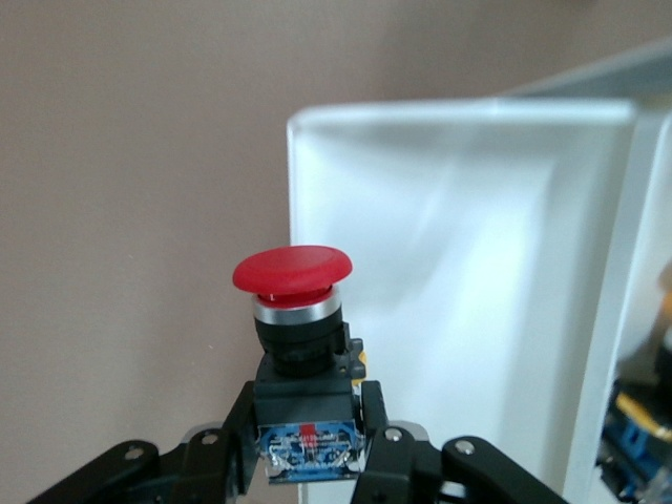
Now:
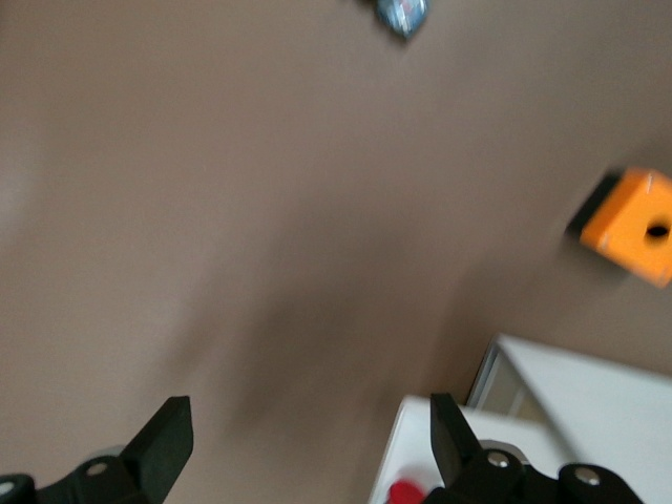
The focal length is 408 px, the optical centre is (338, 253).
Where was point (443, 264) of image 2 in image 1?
[352, 21]
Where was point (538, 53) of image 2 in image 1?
out of view
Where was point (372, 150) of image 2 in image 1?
out of view
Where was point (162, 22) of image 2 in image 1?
out of view
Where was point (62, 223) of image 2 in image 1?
out of view
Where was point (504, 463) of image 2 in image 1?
on the gripper
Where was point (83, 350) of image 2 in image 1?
out of view
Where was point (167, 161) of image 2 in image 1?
out of view
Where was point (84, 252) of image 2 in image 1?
out of view
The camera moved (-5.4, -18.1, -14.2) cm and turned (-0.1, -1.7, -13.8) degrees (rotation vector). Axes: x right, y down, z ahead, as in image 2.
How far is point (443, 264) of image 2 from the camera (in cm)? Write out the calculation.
Same point in image 1: (352, 21)
Lens distortion: small
With the camera's turn undone = (352, 21) rotated by (0.1, 1.7, 13.8) degrees = (419, 31)
Disparity in y = 31 - 264 = -233 px
Pixels from centre = 31 - 253 = -222 px
Depth = (focal length * move down - pixels from centre * move ahead) / disparity = (408 * (-18.1) - (-222) * (-14.2)) / (-233) = (-7384.8 - 3152.4) / (-233) = -10537.2 / (-233) = 45.2 cm
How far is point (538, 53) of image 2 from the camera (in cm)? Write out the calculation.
Same point in image 1: out of view, so can't triangulate
Depth by eye: about 38.1 cm
